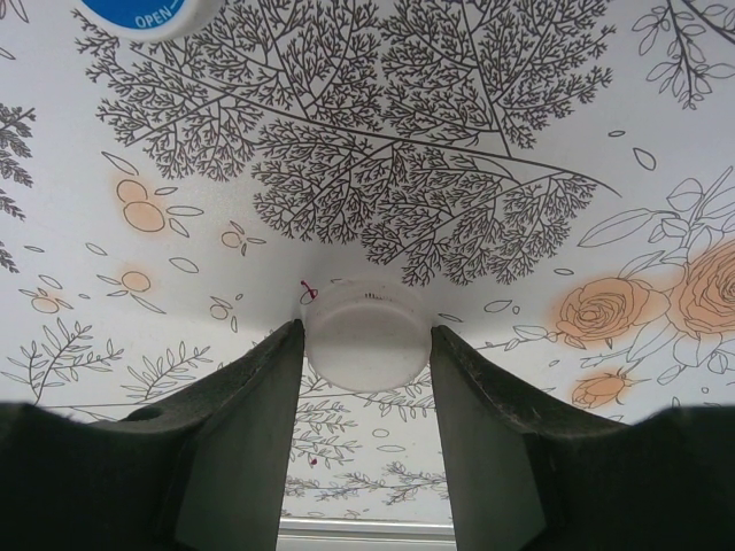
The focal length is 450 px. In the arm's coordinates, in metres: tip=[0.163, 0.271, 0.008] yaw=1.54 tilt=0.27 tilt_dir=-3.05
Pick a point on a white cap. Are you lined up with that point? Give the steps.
White cap: at (369, 327)
Spot straight below the gripper: (364, 331)
Error right in the image ≈ 0.002 m
Error up in the image ≈ 0.010 m
Image right, in the arm's axes = (cos(yaw), sin(yaw)) = (cos(1.54), sin(1.54)) = (0.031, 1.000)
Image up, in the arm's axes = (-sin(yaw), cos(yaw)) = (-1.000, 0.031)
Move = error right * image right + error up * image up = 0.002 * (0.031, 1.000) + 0.010 * (-1.000, 0.031) = (-0.010, 0.002) m
New position = tip + move = (0.163, 0.271) + (-0.010, 0.002) = (0.153, 0.273) m
Distance to move = sqrt((-0.010)^2 + 0.002^2) = 0.010 m
Lined up (within 0.02 m)? 0.010 < 0.02, so yes
